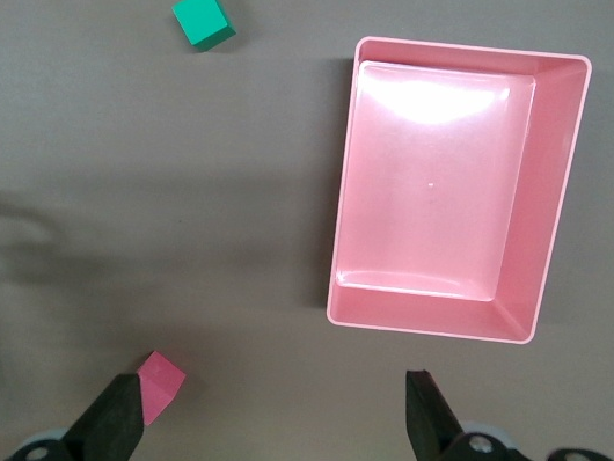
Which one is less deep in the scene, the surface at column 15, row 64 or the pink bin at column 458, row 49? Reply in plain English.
The pink bin at column 458, row 49, I think.
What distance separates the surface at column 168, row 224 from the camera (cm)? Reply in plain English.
That's 61.7cm.
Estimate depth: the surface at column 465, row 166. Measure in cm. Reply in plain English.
Roughly 57.6cm from the viewpoint.
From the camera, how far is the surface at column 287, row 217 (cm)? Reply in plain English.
Looks like 60.6cm.
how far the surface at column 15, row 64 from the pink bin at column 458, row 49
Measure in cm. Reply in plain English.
approx 55.1cm
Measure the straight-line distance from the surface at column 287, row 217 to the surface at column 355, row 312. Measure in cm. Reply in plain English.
About 15.3cm.
